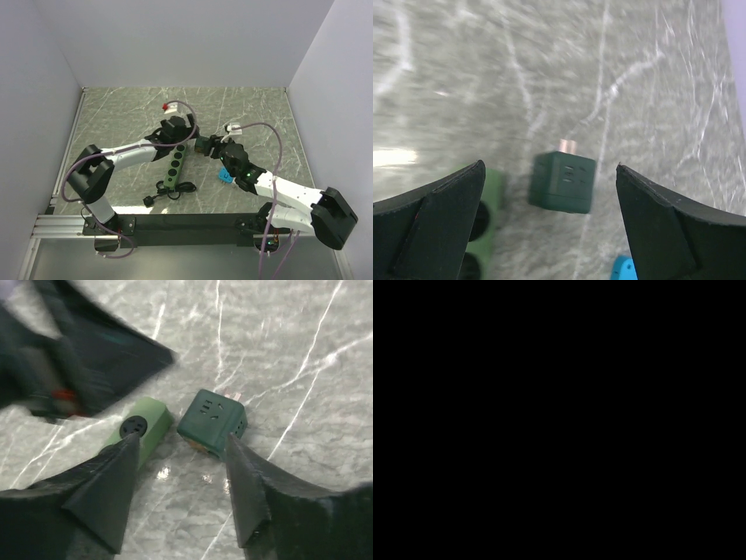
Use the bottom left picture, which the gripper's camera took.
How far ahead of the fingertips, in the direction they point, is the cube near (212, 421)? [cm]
About 7.8 cm, forward only.

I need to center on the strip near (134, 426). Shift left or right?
Should be left.

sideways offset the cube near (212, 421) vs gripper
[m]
0.028 m right to line up with the cube near (212, 421).

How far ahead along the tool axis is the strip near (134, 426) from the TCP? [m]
Something like 0.102 m.

